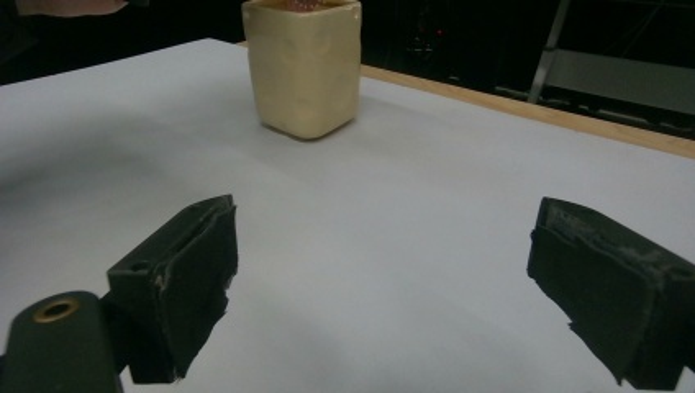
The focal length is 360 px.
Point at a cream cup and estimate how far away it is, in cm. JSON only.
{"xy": [302, 66], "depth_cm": 28.6}
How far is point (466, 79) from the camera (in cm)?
182.6
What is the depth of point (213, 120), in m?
0.371
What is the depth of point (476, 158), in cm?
31.3
